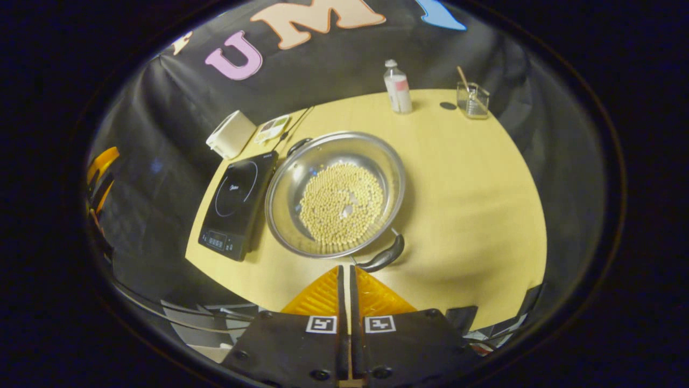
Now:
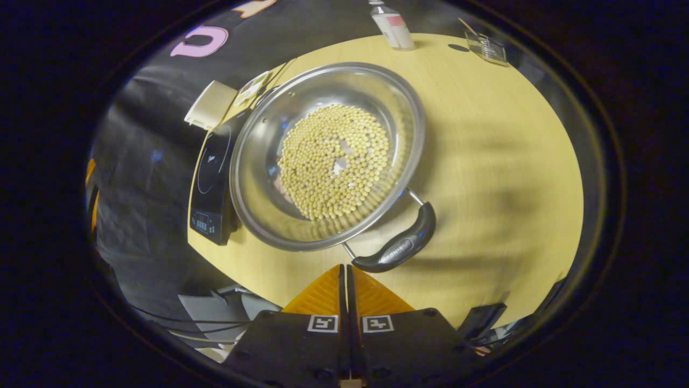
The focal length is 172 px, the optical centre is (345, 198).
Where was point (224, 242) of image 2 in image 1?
[241, 259]
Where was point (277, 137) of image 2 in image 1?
[303, 181]
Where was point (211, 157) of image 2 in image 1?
[234, 186]
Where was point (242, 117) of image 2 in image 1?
[269, 158]
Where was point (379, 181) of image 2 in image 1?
[373, 223]
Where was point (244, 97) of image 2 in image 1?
[265, 136]
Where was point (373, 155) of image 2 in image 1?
[371, 206]
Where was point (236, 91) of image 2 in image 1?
[255, 127]
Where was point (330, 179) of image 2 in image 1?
[340, 219]
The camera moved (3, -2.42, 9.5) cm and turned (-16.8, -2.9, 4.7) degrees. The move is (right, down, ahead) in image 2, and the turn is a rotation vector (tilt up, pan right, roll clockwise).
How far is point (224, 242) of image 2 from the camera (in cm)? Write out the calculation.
Match in image 1: (241, 259)
Lens distortion: too large to triangulate
Estimated depth ≈ 26.9 cm
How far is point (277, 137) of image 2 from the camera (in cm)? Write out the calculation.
Match in image 1: (303, 181)
Lens distortion: too large to triangulate
Estimated depth ≈ 26.6 cm
